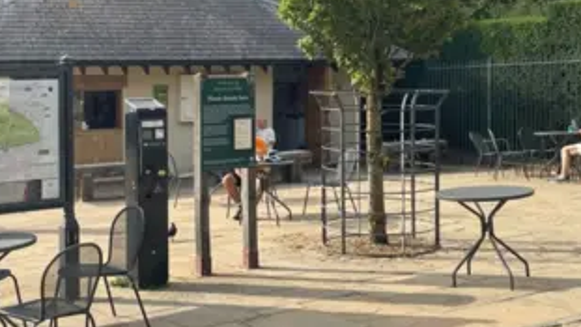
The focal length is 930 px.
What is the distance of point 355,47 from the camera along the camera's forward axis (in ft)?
30.6

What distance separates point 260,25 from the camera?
20435mm

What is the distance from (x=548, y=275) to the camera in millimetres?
8221

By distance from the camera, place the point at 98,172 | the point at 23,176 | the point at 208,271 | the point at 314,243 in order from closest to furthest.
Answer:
the point at 23,176
the point at 208,271
the point at 314,243
the point at 98,172

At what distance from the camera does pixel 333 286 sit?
7857 millimetres

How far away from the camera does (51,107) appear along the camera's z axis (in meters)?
7.03

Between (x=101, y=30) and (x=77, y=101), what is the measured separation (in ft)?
5.12

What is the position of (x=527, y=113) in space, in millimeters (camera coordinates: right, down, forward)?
(4674, -1003, 18752)

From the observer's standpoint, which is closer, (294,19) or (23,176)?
(23,176)

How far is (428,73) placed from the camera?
21.8 metres

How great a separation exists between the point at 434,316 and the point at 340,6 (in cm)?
356

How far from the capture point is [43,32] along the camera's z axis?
17874 mm

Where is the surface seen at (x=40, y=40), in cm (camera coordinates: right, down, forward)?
(-485, -239, 1763)

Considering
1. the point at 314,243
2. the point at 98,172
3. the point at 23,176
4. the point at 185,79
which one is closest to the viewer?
the point at 23,176

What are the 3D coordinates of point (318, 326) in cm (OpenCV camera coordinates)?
(19, 115, 664)

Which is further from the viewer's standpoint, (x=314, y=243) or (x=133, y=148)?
(x=314, y=243)

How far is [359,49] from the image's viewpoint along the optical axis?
9.32 metres

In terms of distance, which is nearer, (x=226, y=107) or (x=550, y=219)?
(x=226, y=107)

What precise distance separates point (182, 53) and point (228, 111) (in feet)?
33.4

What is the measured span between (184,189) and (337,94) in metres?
7.05

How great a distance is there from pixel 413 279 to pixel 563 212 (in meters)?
4.78

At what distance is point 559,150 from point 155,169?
1144 cm

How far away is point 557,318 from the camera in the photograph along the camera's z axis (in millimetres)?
6743
